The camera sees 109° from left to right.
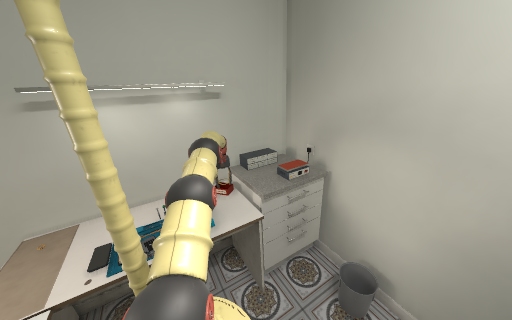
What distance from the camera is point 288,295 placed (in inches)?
56.34

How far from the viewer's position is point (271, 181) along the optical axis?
1.37 m

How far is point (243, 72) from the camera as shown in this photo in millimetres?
1491

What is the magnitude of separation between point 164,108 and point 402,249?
1.82 m

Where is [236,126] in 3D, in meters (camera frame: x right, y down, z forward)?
(-0.170, -0.292, 1.594)

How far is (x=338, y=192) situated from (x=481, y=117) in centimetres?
88.7

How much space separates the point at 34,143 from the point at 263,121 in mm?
1499

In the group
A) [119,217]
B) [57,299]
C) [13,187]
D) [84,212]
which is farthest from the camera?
[84,212]

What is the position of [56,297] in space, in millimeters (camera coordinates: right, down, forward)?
(-827, 570, 759)

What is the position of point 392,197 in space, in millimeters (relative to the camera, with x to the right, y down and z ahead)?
(846, 233, 1135)

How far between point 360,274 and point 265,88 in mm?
1669

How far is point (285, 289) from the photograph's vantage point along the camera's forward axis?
1.48 meters

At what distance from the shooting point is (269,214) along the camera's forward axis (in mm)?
1319

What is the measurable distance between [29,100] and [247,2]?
146.7 centimetres

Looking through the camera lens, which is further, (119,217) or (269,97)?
(269,97)

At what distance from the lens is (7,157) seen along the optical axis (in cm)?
97.5

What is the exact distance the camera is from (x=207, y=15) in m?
1.25

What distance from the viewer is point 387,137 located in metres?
1.08

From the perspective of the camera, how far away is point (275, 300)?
140.2cm

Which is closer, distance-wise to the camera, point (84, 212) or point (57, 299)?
point (57, 299)

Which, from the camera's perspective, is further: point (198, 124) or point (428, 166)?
point (198, 124)

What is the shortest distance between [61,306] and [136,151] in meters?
0.84

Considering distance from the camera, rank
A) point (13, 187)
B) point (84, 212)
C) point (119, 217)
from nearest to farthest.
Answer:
point (119, 217) < point (13, 187) < point (84, 212)
